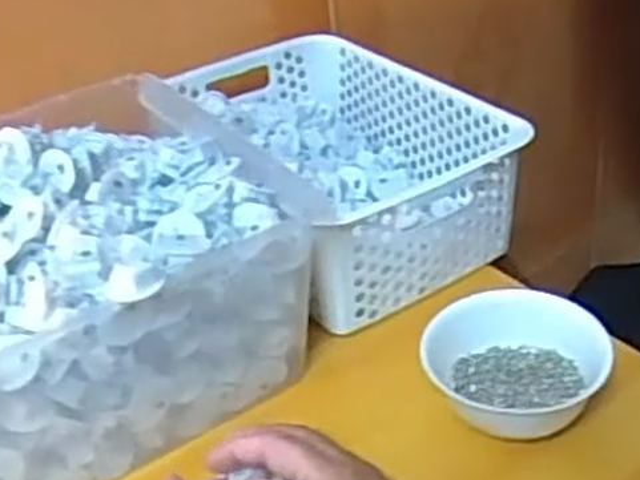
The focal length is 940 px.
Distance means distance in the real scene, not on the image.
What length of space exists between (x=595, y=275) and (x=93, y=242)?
929mm

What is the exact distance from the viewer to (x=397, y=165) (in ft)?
2.681

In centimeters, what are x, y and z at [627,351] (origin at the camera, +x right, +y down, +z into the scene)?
(21.0, 7.6, 64.4)

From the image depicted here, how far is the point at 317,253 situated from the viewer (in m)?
0.639

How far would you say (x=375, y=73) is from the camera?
825 mm

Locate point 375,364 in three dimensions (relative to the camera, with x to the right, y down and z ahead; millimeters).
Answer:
(40, 87, 670)

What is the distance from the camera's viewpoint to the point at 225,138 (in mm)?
678

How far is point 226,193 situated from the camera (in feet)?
2.038

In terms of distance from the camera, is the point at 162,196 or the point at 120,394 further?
the point at 162,196

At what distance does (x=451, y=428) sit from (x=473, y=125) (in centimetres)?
25.6

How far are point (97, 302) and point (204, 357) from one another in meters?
0.090

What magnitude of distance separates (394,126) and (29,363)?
409 millimetres

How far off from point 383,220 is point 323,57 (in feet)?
0.894

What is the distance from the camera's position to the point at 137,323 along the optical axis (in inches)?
21.67

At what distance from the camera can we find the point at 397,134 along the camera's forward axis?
0.824 metres

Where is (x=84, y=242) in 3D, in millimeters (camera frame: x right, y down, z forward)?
(-132, 1, 540)

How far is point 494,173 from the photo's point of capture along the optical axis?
2.298 feet

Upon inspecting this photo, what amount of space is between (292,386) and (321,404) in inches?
1.02

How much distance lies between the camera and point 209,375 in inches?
23.80

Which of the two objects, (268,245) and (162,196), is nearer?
(268,245)
